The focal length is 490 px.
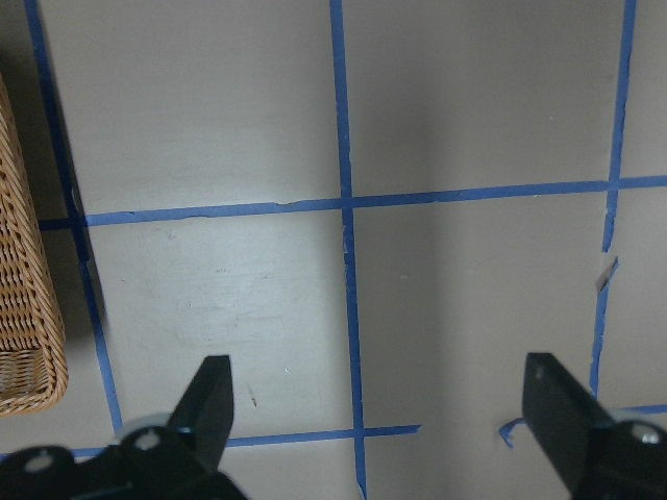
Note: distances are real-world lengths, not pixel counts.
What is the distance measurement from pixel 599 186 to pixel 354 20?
254 millimetres

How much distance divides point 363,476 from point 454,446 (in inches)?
3.90

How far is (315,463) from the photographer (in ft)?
1.626

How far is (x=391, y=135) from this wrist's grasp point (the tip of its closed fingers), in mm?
286

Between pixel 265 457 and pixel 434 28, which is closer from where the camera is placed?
pixel 434 28

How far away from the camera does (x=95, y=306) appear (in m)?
0.442

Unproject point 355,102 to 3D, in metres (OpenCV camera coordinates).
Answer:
(0.011, -0.120, 0.403)

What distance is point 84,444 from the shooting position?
1.576 ft

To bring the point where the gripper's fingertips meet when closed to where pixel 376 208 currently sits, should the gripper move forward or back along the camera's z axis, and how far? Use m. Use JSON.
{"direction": "forward", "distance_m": 0.268}

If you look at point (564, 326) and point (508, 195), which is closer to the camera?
point (508, 195)

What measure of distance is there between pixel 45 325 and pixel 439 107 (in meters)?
0.359

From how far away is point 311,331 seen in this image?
17.98 inches

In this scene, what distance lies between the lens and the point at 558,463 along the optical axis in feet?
0.400

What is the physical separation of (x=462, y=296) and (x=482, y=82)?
7.40 inches

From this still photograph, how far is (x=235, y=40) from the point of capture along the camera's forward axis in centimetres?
38.6

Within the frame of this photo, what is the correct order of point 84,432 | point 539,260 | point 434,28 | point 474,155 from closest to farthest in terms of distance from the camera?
point 434,28, point 474,155, point 539,260, point 84,432

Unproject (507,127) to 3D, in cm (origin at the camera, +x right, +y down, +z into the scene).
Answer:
(13.9, -10.2, 41.2)

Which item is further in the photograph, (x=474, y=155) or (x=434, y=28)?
(x=474, y=155)

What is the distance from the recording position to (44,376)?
40.7 centimetres

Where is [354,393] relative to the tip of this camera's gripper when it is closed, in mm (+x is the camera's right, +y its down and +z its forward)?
(1, 103, 316)

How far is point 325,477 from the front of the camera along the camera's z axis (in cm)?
50.1

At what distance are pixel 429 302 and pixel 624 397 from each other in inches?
8.90

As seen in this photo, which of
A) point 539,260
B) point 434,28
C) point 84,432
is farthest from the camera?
point 84,432

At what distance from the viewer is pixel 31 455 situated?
0.092 metres

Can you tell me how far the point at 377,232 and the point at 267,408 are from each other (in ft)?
0.674

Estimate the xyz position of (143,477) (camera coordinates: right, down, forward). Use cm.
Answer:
(-3.5, 4.1, 8.7)

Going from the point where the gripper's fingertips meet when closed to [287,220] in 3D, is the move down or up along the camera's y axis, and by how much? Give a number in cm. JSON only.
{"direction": "up", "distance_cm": 6.3}
